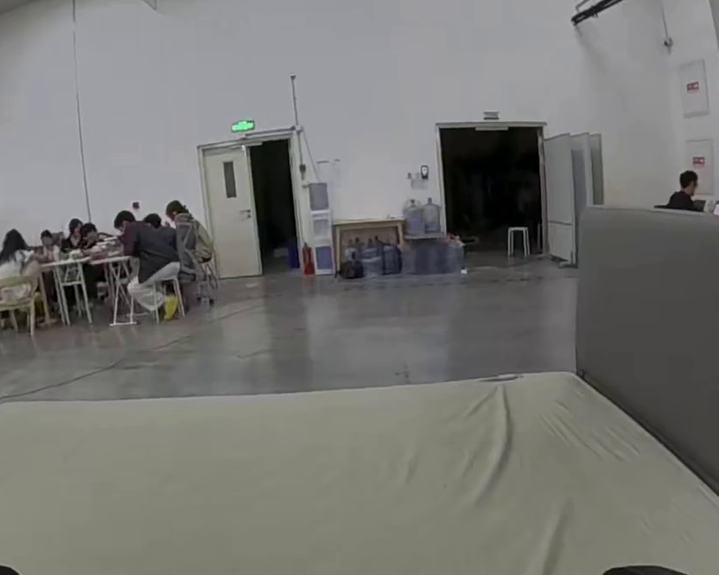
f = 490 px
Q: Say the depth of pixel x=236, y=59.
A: 670.7 centimetres
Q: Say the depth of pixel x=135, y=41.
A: 656.4 centimetres
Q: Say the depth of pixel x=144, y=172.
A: 693.9 centimetres
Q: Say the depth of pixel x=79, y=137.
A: 677.6 centimetres
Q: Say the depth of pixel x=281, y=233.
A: 749.5 centimetres
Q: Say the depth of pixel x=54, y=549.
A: 69.8 centimetres
